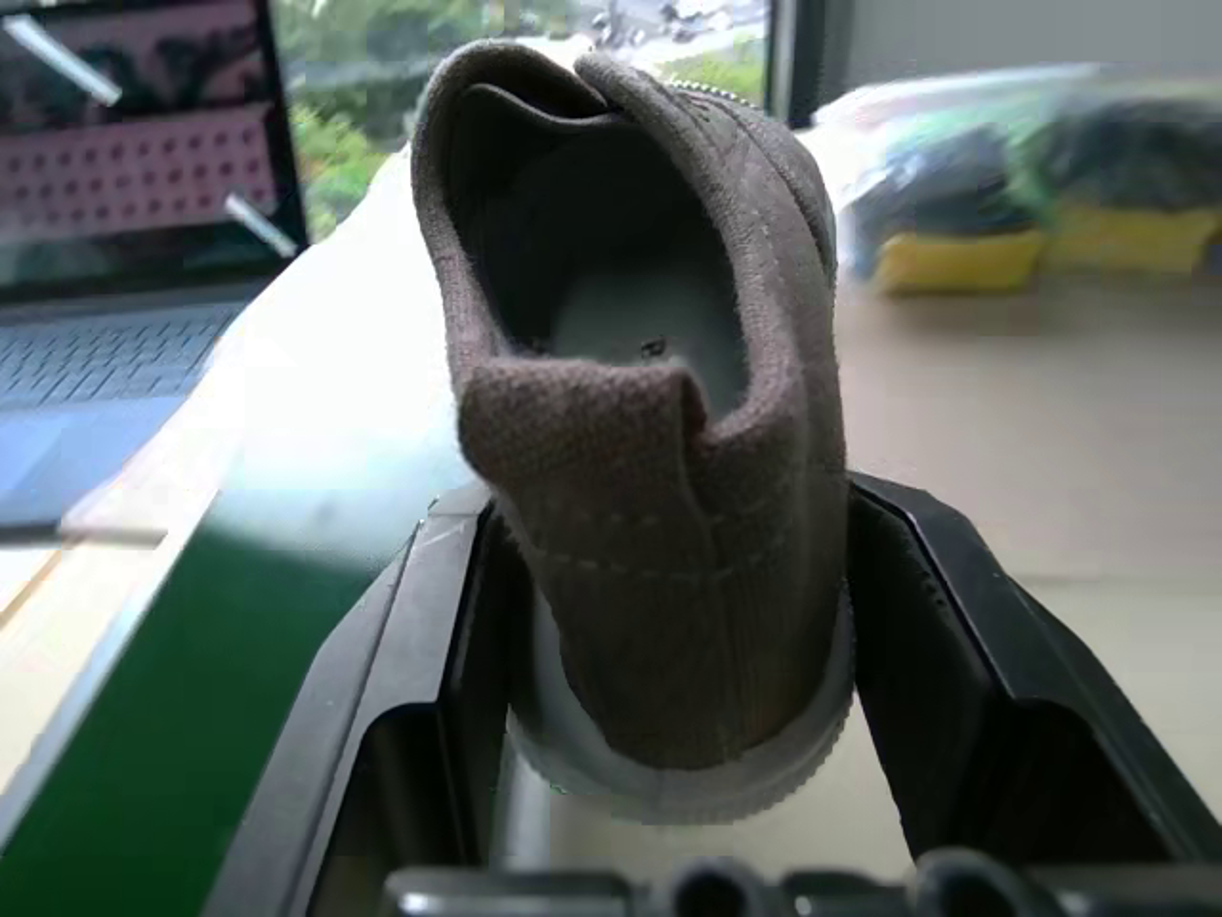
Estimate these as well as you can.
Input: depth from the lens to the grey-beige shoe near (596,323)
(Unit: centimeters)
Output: Around 9.8cm
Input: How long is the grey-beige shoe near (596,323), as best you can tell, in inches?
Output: Around 2.9in
